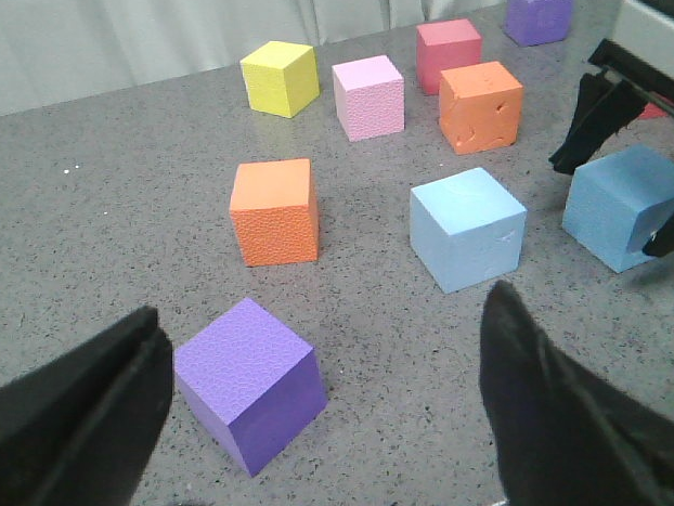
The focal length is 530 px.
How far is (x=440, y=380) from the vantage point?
340 millimetres

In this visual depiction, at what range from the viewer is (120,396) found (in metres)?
0.087

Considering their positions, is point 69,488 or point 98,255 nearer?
point 69,488

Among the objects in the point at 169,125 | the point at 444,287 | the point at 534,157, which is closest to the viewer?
the point at 444,287

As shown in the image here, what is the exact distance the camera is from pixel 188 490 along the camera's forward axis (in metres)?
0.307

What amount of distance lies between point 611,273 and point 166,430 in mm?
323

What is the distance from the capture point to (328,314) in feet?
1.271

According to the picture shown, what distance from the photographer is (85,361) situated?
0.269 feet

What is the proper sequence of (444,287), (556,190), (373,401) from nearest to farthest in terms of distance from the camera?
(373,401) → (444,287) → (556,190)

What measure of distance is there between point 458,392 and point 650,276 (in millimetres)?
171

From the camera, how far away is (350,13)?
0.728 m

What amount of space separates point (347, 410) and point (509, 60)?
505 mm

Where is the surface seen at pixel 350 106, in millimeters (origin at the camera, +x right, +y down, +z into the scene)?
(13, -146, 524)

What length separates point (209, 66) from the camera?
722 millimetres

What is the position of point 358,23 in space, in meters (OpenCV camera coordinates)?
(0.030, -0.325, 0.741)

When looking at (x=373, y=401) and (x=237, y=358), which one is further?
(x=373, y=401)

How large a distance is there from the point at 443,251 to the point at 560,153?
0.113 metres

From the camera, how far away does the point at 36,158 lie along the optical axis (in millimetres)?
592

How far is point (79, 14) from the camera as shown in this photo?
634 millimetres

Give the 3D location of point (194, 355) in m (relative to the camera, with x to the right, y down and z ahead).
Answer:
(-0.079, 0.057, 0.299)

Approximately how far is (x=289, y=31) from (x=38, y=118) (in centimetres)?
34.2

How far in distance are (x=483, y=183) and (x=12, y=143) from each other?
1.800 feet
